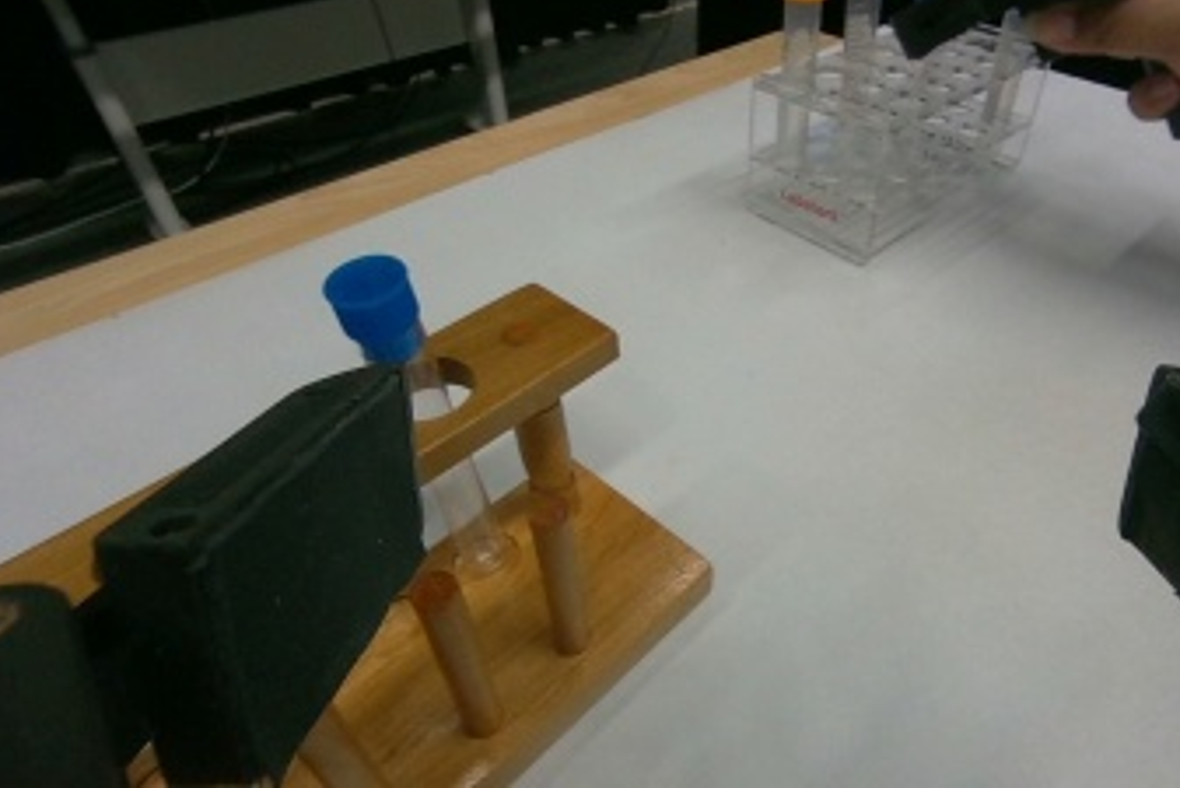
Operator: How wide is the blue cap near (369, 288), so I know how far to open the claw?
Robot: 0.014 m
Operator: The blue cap near (369, 288) — how long is it?
Robot: 0.022 m
Operator: How far is the blue cap near (369, 288) from where the picture was taken?
Robot: 0.149 m
